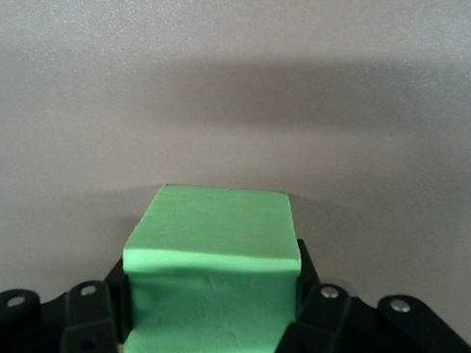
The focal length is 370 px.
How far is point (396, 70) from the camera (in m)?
0.17
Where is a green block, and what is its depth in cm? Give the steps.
Position in the image: (212, 262)
Edges: (124, 269), (299, 269)
Size in pixels = 299 - 124 = 175 px
Actual size ~ 5.8 cm
Distance from the camera = focal length * actual size / size in pixels = 370 * 5.8 / 175 = 12.3 cm
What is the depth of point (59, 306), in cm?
11.3
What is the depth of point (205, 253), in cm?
11.7
